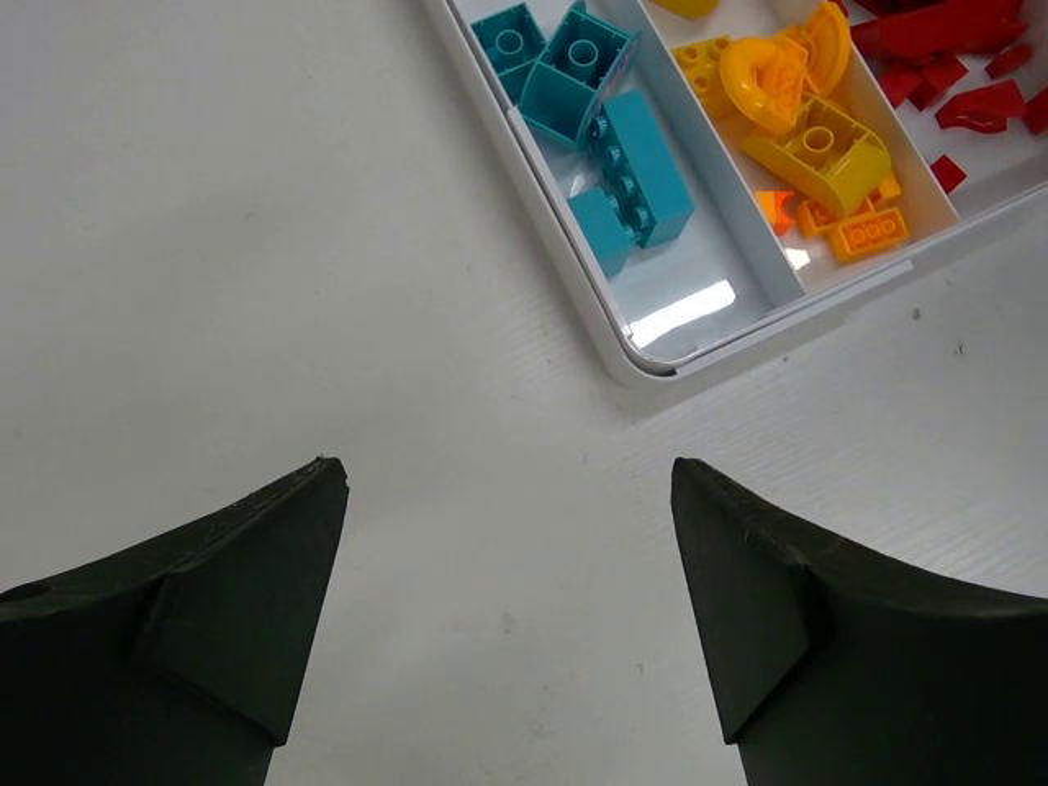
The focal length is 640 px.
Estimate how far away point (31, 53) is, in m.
0.33
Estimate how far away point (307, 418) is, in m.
0.31
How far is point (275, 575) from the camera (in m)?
0.11
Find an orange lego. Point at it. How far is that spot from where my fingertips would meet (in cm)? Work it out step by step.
Where the fingertips would meet: at (503, 472), depth ≈ 14.9 cm
Orange lego: at (857, 238), depth ≈ 30.2 cm
Forward = object depth - fingertip depth = 30.2 - 14.9 = 15.3 cm
Right of the fingertips ≈ 16.2 cm
Down from the fingertips ≈ -9.4 cm
Distance = sqrt(forward^2 + right^2 + down^2) = sqrt(15.3^2 + 16.2^2 + (-9.4)^2) = 24.2 cm
